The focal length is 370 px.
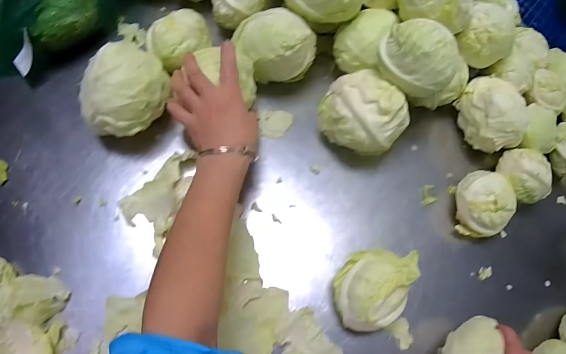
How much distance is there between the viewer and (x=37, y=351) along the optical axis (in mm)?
345

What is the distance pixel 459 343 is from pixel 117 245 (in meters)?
0.426

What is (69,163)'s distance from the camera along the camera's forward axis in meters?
0.453

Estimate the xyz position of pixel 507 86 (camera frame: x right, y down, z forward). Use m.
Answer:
(0.314, -0.140, 0.439)

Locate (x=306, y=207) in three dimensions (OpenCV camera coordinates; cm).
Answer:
(2.9, 3.8, 45.3)

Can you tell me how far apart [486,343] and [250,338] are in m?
0.265

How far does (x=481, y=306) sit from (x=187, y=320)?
1.310ft

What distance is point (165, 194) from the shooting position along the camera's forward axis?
0.429m

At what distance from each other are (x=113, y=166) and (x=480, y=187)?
487 millimetres

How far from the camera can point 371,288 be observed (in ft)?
1.152

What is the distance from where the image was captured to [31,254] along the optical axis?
406 mm

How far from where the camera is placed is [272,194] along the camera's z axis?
0.459m

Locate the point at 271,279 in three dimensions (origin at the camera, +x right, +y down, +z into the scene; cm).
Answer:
(-1.4, 12.1, 41.8)

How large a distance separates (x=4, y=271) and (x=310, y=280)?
0.424 m

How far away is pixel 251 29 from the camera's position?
1.459 ft

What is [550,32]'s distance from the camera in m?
1.754

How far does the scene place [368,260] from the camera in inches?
14.45
